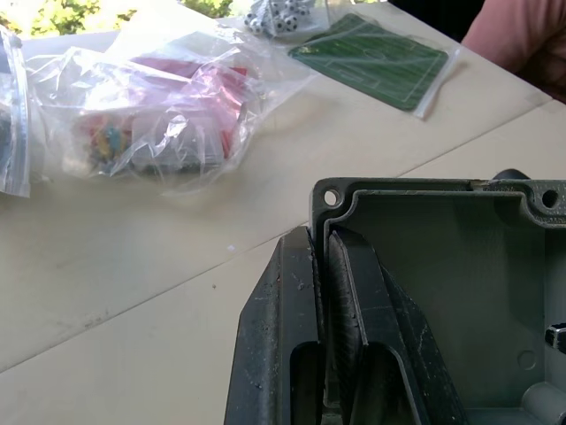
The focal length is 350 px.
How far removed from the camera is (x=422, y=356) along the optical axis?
58mm

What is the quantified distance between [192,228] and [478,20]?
0.579m

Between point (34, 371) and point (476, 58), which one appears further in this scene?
point (476, 58)

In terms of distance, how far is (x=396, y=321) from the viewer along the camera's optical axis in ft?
0.204

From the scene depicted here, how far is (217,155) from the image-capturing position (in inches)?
11.71

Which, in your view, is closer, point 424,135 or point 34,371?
point 34,371

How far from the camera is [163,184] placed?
276mm

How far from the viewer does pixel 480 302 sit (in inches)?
4.08

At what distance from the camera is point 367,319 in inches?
2.42

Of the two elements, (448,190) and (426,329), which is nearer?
(426,329)

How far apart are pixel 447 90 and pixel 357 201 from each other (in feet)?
1.460

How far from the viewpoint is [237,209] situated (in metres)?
0.281

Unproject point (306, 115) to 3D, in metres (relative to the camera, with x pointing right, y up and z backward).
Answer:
(0.024, 0.103, -0.371)

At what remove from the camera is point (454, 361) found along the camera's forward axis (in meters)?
0.102

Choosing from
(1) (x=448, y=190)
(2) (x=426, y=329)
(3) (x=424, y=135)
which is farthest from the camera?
(3) (x=424, y=135)

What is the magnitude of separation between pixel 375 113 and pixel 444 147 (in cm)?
8.5

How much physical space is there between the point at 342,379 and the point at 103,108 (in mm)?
290

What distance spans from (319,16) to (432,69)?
0.584ft

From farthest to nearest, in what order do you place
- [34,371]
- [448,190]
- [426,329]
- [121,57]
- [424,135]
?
1. [424,135]
2. [121,57]
3. [34,371]
4. [448,190]
5. [426,329]

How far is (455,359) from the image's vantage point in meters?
0.102

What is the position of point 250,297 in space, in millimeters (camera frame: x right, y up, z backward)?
(-7, -17, -69)

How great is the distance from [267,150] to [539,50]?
0.534 m

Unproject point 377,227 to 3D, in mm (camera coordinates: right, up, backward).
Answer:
(26, -4, -98)
